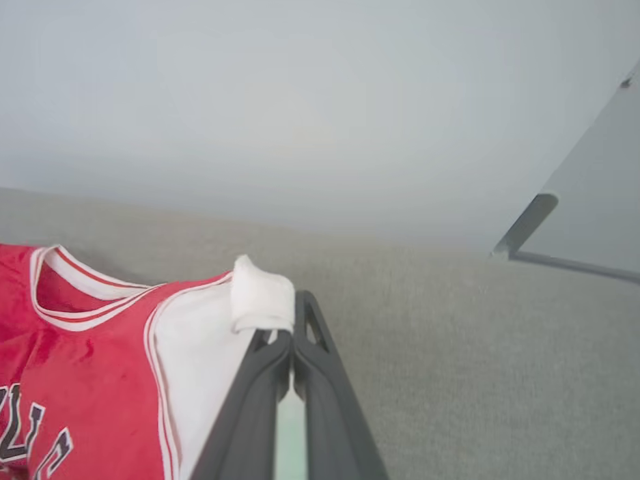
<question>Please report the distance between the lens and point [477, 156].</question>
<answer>It's about 44.1 cm away.</answer>
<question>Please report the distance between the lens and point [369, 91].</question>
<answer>It's about 39.3 cm away.</answer>
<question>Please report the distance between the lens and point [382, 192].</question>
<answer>It's about 51.1 cm away.</answer>
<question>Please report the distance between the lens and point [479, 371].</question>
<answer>It's about 28.3 cm away.</answer>
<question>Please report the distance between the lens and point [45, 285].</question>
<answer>It's about 26.4 cm away.</answer>
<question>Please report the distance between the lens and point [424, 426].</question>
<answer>It's about 25.3 cm away.</answer>
